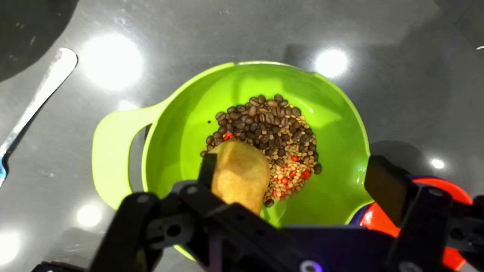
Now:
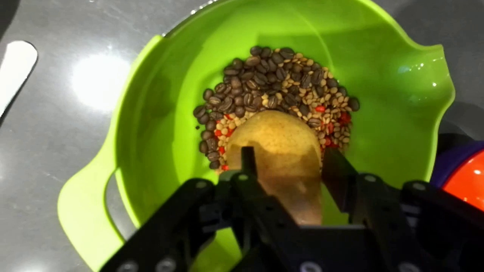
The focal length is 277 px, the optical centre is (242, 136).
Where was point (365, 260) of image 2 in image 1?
on the gripper
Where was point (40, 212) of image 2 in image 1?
[60, 180]
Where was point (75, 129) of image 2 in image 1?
[97, 120]
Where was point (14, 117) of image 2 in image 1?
[52, 104]
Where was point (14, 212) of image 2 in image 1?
[40, 177]
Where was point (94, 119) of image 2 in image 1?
hidden
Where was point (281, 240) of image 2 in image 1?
on the gripper
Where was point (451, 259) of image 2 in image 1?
on the gripper
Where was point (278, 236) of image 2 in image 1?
on the gripper
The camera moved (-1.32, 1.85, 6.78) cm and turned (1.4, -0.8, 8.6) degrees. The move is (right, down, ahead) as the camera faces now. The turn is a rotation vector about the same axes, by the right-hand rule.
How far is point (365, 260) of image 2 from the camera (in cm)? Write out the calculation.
In image 1: it moves with the camera, so can't triangulate
Depth by eye ≈ 8.2 cm
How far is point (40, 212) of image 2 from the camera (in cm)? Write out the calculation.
In image 1: (60, 180)
Lens distortion: small
Corrected for the turn = (60, 180) rotated by (-1.4, 0.8, -8.6) degrees = (74, 213)
Parallax in x = 74 - 40 = 34 px
Pixels from centre = 74 - 242 = -168 px
Depth = (focal length · move right - pixels from centre · move ahead) / parallax = (277 · (-1.32) - (-168) · 6.78) / 34 = (-365.64 - (-1139.04)) / 34 = 773.4 / 34 = 22.7 cm
